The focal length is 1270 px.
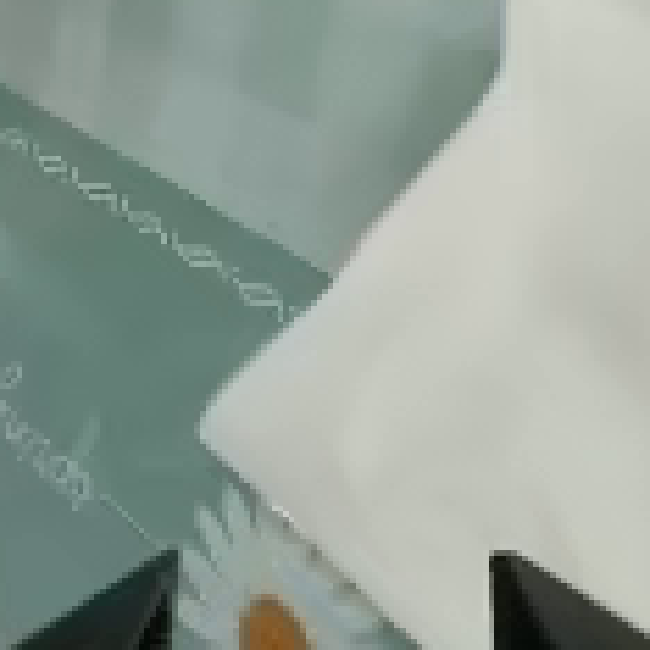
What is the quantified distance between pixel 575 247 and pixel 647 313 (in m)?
0.026

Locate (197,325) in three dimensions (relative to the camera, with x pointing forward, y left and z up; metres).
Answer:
(0.440, 0.044, 0.000)

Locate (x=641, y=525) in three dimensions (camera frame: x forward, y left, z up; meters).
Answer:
(0.304, -0.076, -0.048)

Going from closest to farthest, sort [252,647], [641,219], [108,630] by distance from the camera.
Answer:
[108,630]
[641,219]
[252,647]

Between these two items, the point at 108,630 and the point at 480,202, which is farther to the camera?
the point at 480,202

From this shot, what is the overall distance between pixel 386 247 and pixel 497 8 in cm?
7.5

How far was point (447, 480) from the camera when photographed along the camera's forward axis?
0.352 meters

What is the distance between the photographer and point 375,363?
0.368 metres

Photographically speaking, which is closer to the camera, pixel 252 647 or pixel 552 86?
pixel 552 86

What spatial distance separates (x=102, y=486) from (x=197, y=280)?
0.374ft

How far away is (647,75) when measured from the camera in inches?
11.32

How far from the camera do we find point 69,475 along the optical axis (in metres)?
0.526

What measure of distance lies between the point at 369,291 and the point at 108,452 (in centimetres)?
17.6

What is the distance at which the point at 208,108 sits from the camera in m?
0.420

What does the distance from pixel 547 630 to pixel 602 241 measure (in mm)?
157

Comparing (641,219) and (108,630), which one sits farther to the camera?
(641,219)

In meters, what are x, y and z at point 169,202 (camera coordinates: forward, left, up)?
(0.445, 0.054, 0.043)

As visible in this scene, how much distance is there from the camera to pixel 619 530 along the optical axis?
1.014 feet

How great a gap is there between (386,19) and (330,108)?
35 millimetres

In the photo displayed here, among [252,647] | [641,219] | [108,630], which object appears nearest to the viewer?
[108,630]

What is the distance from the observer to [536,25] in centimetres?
30.9

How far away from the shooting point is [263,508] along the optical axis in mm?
424

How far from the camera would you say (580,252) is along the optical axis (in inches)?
12.15
